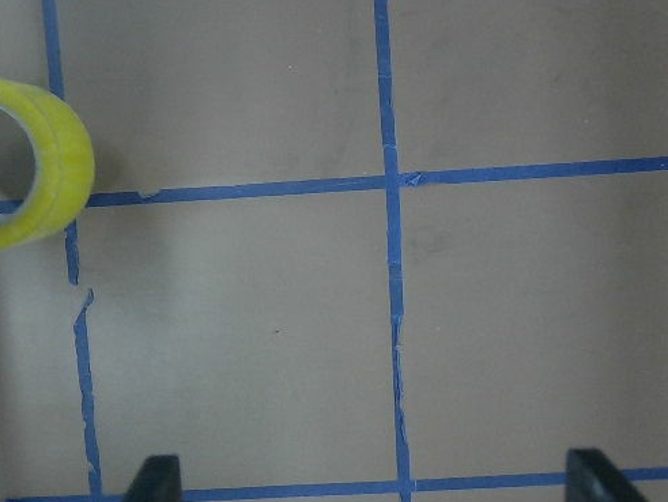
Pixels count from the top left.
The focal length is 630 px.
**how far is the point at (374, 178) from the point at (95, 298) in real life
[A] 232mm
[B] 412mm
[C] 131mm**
A

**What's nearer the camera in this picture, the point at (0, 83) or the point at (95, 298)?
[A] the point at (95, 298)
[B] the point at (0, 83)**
B

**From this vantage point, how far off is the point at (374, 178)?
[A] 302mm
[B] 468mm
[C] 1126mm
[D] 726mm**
B

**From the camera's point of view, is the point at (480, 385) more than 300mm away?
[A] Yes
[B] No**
A

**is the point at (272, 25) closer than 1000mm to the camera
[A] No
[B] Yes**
B

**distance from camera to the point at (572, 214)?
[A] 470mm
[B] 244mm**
A

